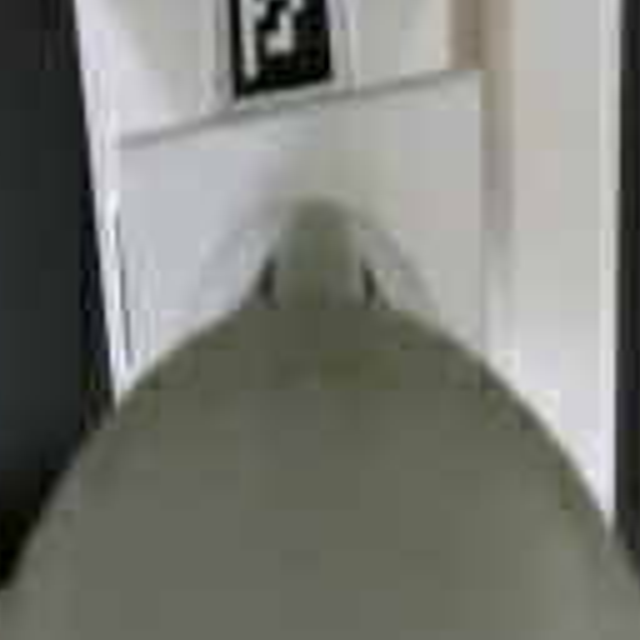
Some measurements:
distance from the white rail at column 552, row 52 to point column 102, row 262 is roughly 4.0 inches
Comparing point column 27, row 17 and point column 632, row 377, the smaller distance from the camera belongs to point column 27, row 17.
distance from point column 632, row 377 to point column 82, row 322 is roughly 5.2 inches
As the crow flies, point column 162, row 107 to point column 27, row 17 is 1.6 inches.
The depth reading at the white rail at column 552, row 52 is 5.9 inches.
